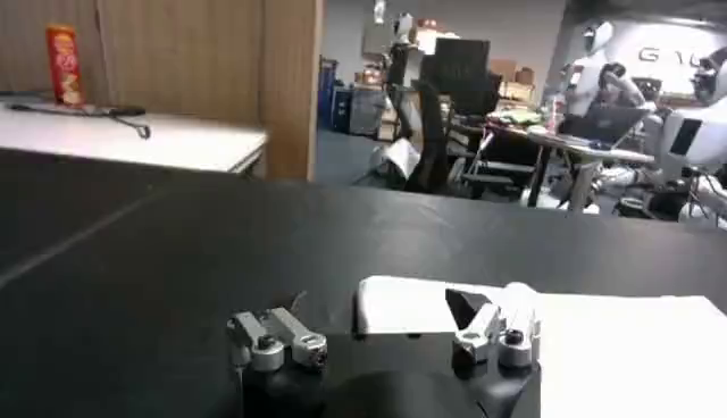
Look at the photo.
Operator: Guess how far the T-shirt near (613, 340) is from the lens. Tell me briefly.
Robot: Estimated at 0.266 m.
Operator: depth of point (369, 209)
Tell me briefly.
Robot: Roughly 0.529 m from the viewpoint.
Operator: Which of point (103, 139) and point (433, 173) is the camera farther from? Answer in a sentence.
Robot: Point (433, 173) is farther.
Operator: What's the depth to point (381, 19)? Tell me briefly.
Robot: About 6.540 m.
